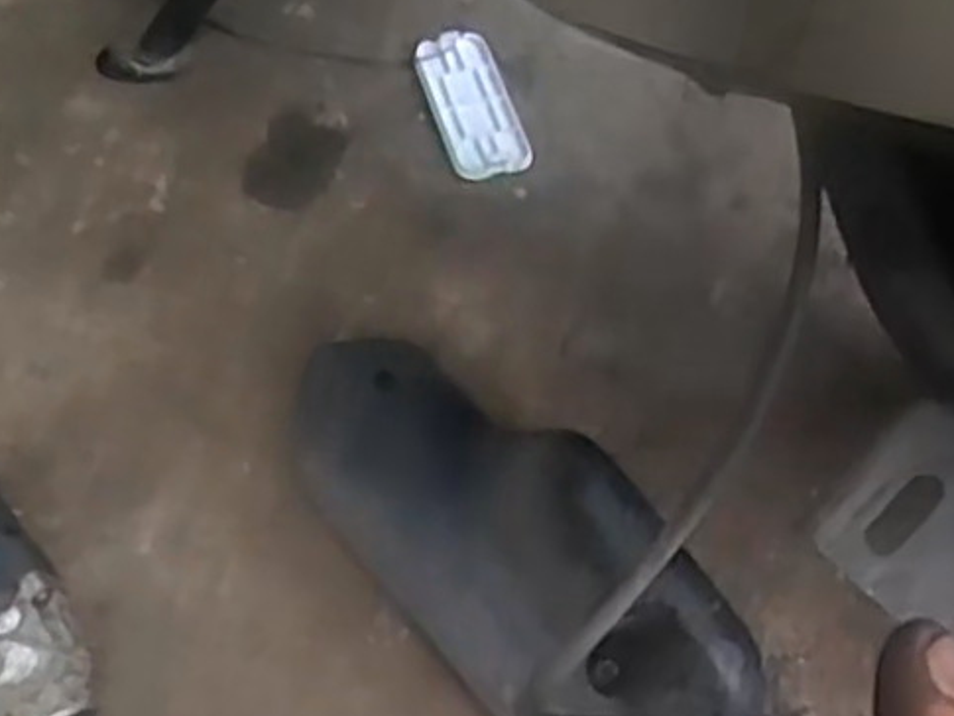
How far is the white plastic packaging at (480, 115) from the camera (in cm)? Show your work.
Opposite edges: (442, 32), (499, 177)
True size: about 8.2 cm
Size in the image = sqrt((499 - 442)^2 + (177 - 32)^2) = 156 px
Focal length: about 1210 px
Depth = focal length * true size / size in the image = 1210 * 8.2 / 156 = 63.6 cm
